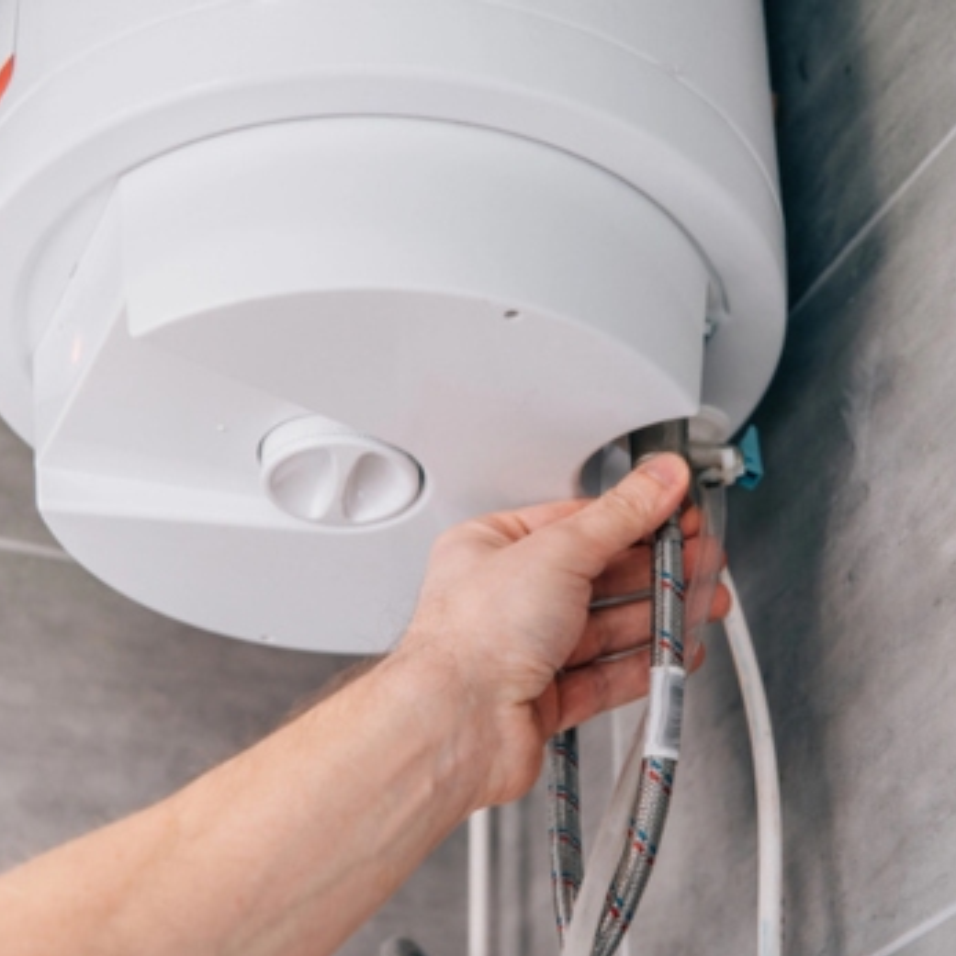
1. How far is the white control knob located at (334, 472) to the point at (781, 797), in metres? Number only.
0.24
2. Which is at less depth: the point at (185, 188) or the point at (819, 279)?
point at (185, 188)
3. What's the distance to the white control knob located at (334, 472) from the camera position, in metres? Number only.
1.23
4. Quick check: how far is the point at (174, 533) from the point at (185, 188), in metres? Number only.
0.18
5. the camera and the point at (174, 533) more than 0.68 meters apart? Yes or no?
Yes.
